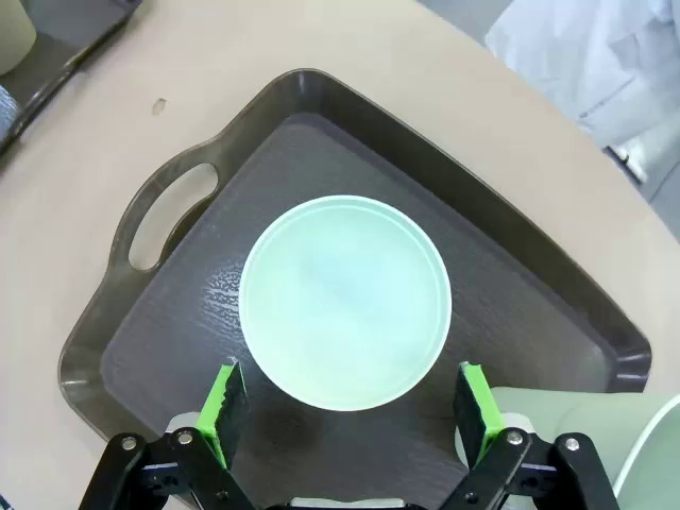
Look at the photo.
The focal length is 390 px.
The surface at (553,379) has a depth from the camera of 10.3 inches.
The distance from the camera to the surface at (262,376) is 9.3 inches.
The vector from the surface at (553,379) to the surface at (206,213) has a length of 11.2 inches.
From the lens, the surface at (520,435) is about 3.5 inches away.
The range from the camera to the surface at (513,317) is 10.4 inches.
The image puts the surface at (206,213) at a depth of 9.8 inches.
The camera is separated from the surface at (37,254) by 8.9 inches.
